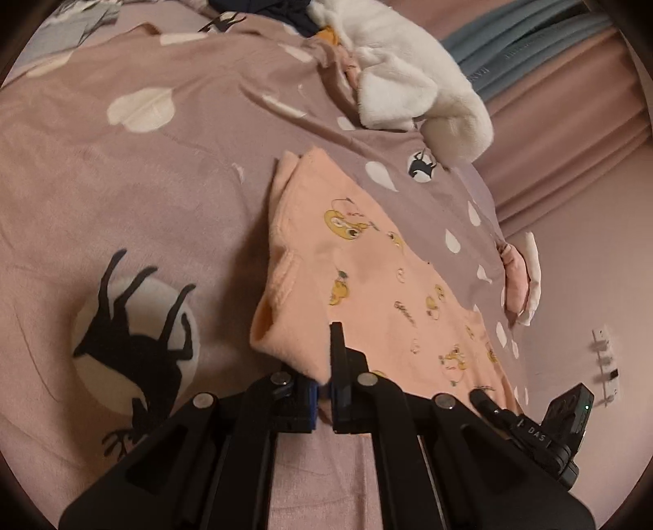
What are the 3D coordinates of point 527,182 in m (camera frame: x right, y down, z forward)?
(1.204, -0.502, 1.082)

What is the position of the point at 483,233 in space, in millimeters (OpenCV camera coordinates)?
(407, -86, 556)

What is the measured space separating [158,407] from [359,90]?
490mm

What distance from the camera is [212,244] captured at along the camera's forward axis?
0.134 metres

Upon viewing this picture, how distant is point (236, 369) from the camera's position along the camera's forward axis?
117 mm

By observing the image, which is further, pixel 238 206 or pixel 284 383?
pixel 238 206

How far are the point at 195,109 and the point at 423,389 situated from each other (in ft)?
0.982

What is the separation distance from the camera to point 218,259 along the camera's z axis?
13.3cm

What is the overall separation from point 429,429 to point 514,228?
1.779m

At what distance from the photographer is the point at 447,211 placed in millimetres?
482

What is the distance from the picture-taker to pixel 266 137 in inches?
8.40

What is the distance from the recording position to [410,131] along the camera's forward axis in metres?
0.429

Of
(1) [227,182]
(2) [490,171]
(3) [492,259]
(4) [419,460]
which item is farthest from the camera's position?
(2) [490,171]

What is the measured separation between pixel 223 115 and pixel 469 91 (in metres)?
0.493

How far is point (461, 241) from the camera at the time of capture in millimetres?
482

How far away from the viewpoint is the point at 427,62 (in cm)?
33.3

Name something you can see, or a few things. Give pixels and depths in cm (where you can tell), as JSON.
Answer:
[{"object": "white fluffy blanket", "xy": [408, 78], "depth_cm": 34.7}, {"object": "small peach garment", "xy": [367, 269]}, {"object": "mauve spotted bedspread", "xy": [123, 184], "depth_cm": 10.4}]

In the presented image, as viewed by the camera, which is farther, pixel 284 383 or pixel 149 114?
pixel 149 114
